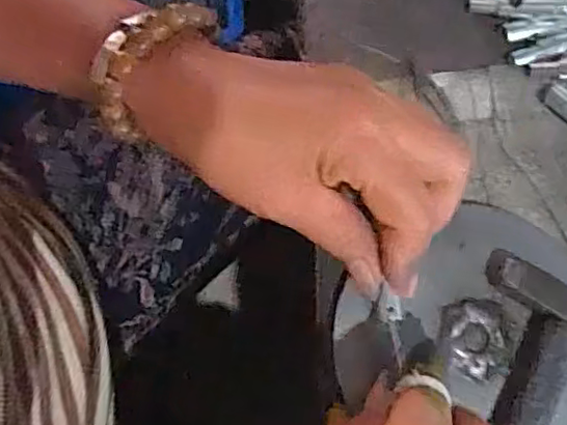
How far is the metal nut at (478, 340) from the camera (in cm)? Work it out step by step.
Edge pixels: (475, 298), (475, 382)
Physical span: about 3.8 cm
Span in the image = 382 - 298 = 84 px
Focal length: about 640 px
Depth = focal length * physical span / span in the image = 640 * 3.8 / 84 = 29.0 cm
